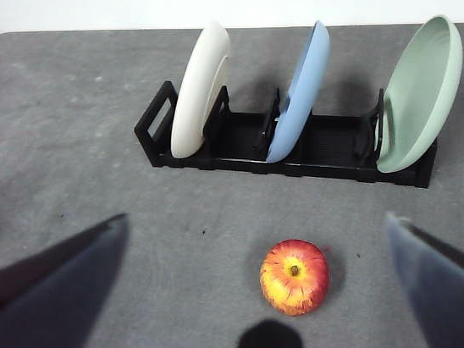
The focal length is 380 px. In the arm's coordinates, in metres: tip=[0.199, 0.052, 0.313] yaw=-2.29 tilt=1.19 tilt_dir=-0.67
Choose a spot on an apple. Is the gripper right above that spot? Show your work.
Apple: at (295, 275)
Spot straight below the gripper: below the picture
Offset right in the picture ≈ 0.004 m
Offset up in the picture ≈ 0.110 m
Picture right, in the arm's axes = (cos(yaw), sin(yaw)) = (cos(-2.29), sin(-2.29)) = (-0.659, -0.752)
Picture up, in the arm's axes = (-sin(yaw), cos(yaw)) = (0.752, -0.659)
Move = offset right * picture right + offset up * picture up = 0.004 * (-0.659, -0.752) + 0.110 * (0.752, -0.659) = (0.080, -0.075) m
Goal = tip + move = (0.199, 0.052) + (0.080, -0.075) = (0.279, -0.023) m
Length of the move = sqrt(0.080^2 + (-0.075)^2) = 0.110 m
Lined up (within 0.02 m)? 0.110 >= 0.02, so no
